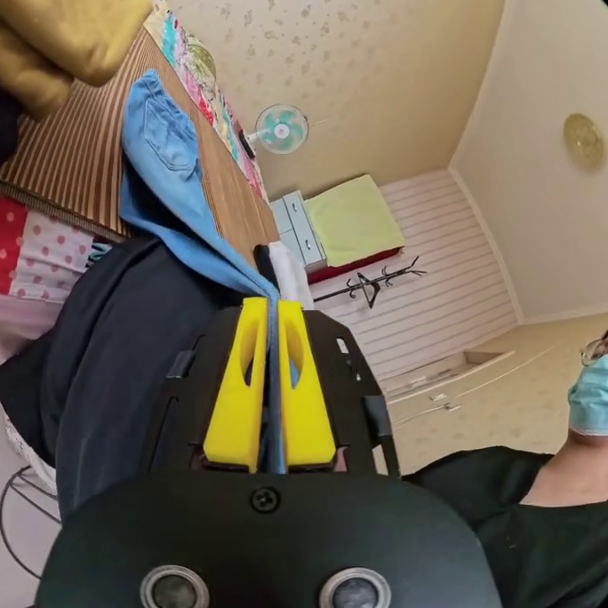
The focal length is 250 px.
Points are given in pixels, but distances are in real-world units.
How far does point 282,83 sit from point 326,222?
74.60 inches

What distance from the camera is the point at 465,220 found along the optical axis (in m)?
3.45

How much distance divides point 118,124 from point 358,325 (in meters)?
3.39

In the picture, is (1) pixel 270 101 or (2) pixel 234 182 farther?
(1) pixel 270 101

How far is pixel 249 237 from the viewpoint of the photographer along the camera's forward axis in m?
1.04

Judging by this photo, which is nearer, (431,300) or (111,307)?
(111,307)

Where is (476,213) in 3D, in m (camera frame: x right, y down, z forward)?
(2.803, -1.435, 3.410)

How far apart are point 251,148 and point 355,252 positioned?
1886 mm

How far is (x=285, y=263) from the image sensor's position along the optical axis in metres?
1.14

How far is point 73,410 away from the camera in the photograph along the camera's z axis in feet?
0.53

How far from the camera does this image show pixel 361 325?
11.393 ft

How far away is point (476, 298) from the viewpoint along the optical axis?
3.31 m

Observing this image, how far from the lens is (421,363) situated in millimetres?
3325

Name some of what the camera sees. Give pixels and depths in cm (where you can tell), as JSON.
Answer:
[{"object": "blue jeans", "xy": [159, 146], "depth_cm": 45.9}, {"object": "person", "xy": [558, 526]}, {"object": "striped brown mat", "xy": [73, 154]}, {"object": "mustard-yellow garment", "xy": [54, 4]}]

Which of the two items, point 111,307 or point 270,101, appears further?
point 270,101

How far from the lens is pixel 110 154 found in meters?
0.31

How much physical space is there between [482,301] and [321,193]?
2.87 metres

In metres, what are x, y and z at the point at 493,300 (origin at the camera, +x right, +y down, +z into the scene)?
(2.907, -0.052, 3.256)
